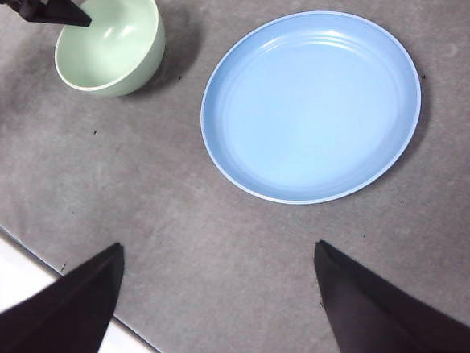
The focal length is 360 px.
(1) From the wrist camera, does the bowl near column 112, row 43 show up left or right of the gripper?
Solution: left
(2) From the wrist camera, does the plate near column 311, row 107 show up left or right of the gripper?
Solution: right
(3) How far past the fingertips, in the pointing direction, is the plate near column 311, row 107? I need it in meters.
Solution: 0.25m
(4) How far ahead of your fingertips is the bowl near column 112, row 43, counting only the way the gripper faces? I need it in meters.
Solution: 0.38m
